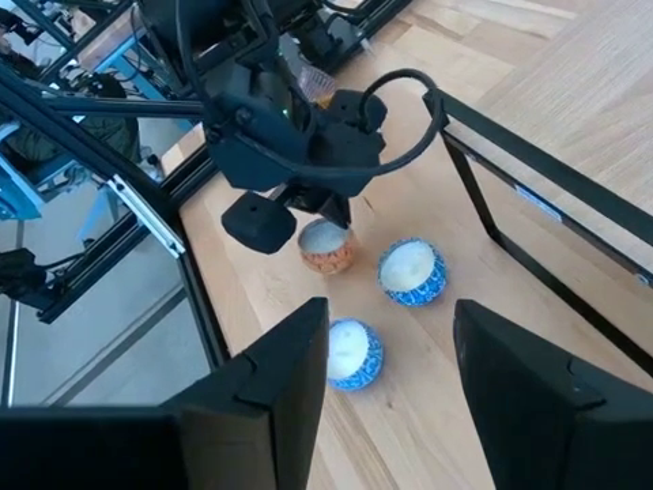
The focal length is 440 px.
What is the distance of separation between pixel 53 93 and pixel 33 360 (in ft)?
7.609

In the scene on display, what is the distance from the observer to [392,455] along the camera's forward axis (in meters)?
0.359

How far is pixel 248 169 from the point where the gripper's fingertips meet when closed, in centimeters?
22.8

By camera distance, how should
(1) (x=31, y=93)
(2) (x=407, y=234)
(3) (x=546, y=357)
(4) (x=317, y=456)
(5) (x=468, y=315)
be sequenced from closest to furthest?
(3) (x=546, y=357), (5) (x=468, y=315), (4) (x=317, y=456), (2) (x=407, y=234), (1) (x=31, y=93)

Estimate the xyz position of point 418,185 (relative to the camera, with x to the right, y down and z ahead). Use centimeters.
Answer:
(10.4, -6.7, 49.3)

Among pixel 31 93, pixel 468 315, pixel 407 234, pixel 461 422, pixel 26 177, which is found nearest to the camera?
pixel 468 315

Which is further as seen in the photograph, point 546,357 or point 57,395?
point 57,395

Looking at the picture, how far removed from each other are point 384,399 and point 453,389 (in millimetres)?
63

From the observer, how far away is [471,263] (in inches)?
16.12

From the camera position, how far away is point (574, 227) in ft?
0.756

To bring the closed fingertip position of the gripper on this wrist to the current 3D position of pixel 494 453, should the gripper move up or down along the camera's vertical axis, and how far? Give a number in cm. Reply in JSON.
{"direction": "down", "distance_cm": 2.2}

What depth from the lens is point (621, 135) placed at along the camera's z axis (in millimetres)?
235

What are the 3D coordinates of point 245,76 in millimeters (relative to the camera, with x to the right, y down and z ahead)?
(-54, -114, 302)

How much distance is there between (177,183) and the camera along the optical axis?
75.4cm

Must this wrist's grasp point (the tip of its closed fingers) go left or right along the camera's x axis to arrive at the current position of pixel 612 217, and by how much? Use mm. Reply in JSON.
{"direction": "right", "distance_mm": 107}

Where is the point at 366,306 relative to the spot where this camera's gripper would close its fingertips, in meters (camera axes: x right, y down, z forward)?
(0.024, 0.045, 0.339)

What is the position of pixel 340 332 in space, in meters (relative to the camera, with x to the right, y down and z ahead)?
(0.014, 0.081, 0.408)

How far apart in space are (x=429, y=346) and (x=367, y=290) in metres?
0.093

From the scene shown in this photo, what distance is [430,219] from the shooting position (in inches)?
18.10

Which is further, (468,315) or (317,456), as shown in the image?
(317,456)

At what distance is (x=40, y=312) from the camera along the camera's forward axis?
2.465 ft

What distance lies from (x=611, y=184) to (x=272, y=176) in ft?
0.698

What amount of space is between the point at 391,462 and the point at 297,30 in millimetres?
600

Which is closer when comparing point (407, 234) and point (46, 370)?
point (407, 234)

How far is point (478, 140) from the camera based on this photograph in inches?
11.17

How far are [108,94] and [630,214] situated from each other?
203.2cm

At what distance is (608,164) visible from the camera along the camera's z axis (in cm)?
23.1
